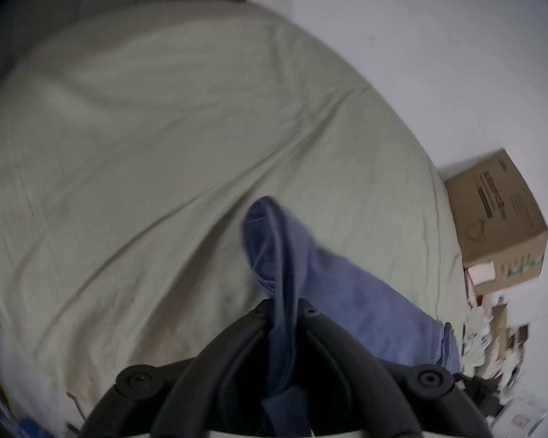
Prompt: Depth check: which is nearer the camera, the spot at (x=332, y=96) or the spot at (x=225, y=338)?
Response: The spot at (x=225, y=338)

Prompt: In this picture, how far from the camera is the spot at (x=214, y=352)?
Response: 6.0 centimetres

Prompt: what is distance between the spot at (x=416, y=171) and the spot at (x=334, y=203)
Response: 32.7 centimetres

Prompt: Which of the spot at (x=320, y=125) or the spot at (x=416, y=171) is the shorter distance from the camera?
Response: The spot at (x=320, y=125)

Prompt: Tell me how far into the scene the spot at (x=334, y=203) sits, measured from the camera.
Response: 16.7 centimetres

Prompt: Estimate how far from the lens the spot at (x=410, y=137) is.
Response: 42.0 centimetres

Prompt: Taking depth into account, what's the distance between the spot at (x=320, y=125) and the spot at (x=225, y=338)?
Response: 20.6 centimetres

